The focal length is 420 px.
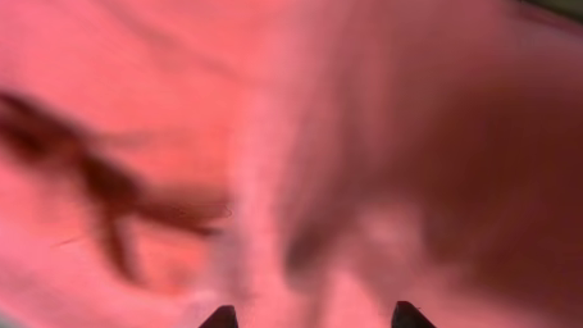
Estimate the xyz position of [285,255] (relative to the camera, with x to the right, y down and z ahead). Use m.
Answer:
(-0.002, 0.032, 0.144)

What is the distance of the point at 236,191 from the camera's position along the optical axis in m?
0.147

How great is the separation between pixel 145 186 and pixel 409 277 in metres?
0.101

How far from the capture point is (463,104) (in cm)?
12.1

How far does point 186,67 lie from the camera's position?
0.487 ft

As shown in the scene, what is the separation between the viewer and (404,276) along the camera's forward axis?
0.132m

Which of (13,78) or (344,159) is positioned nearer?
(344,159)

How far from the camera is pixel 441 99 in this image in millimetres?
123

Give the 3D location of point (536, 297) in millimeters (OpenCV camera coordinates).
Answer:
(75, 41, 120)

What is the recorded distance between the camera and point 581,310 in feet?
0.383

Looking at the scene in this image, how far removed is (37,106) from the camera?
0.171 m

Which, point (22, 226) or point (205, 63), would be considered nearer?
point (205, 63)

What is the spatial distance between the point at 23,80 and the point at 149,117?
0.059 meters

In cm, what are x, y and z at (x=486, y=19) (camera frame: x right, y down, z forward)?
(5.5, -4.1, 11.7)

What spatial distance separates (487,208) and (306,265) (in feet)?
0.202

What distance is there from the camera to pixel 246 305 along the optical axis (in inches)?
5.95

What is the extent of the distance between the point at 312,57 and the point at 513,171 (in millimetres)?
70

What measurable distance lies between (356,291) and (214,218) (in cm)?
5.7

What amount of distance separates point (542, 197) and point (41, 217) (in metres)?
0.185

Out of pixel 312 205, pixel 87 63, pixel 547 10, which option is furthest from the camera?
pixel 87 63

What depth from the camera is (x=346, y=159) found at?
0.134 metres

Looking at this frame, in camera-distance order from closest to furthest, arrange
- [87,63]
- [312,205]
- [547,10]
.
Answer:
[547,10], [312,205], [87,63]

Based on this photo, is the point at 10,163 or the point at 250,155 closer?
the point at 250,155
